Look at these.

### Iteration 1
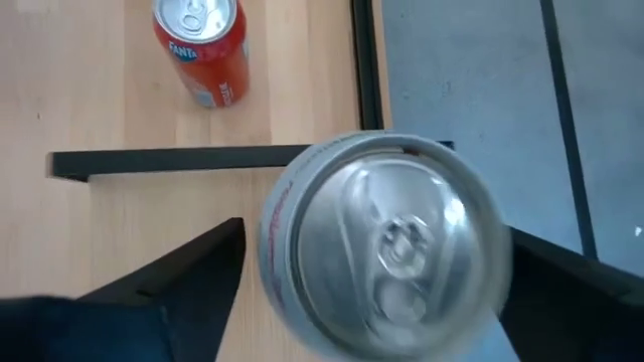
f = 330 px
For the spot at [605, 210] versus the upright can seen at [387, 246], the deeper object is the spot at [605, 210].
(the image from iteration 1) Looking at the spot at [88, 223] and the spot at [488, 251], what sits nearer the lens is the spot at [488, 251].
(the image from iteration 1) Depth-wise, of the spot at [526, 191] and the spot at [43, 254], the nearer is the spot at [43, 254].

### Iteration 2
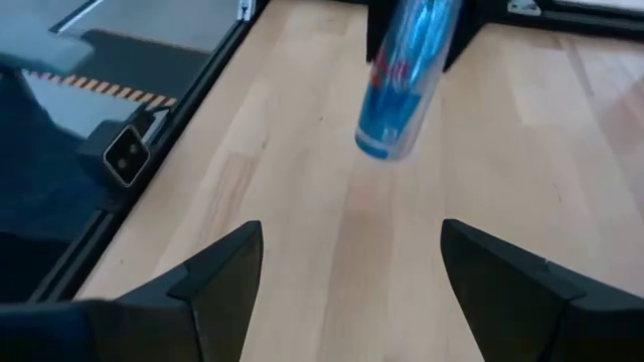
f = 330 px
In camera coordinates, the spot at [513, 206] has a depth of 0.311 m.
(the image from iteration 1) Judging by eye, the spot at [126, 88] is 0.320 m from the camera.
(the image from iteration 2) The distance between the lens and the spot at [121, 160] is 0.278 m.
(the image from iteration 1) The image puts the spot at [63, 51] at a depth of 0.314 m.
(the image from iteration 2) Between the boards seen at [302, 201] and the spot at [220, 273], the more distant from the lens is the boards seen at [302, 201].
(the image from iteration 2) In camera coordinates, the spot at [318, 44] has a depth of 0.470 m.
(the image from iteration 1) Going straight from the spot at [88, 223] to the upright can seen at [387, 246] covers 0.322 m.
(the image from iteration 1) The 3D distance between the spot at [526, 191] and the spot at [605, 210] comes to 0.395 m.
